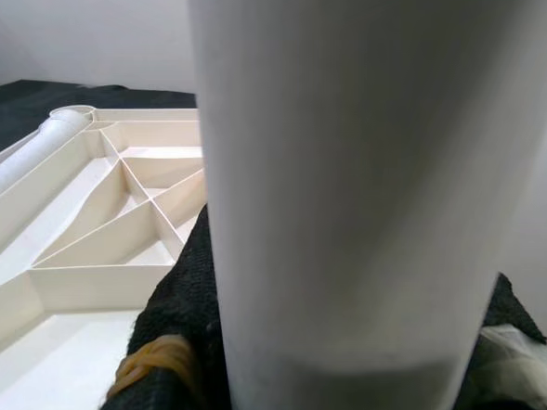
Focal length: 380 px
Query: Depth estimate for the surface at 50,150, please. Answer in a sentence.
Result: It's roughly 0.355 m from the lens.
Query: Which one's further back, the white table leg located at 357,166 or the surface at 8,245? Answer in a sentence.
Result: The surface at 8,245, it's more distant.
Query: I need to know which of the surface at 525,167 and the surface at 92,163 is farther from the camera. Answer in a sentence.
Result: That's the surface at 92,163.
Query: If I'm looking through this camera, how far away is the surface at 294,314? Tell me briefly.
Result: Roughly 0.059 m.
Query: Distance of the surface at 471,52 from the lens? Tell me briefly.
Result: Close to 0.043 m.
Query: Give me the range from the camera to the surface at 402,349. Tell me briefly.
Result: Somewhere near 0.061 m.
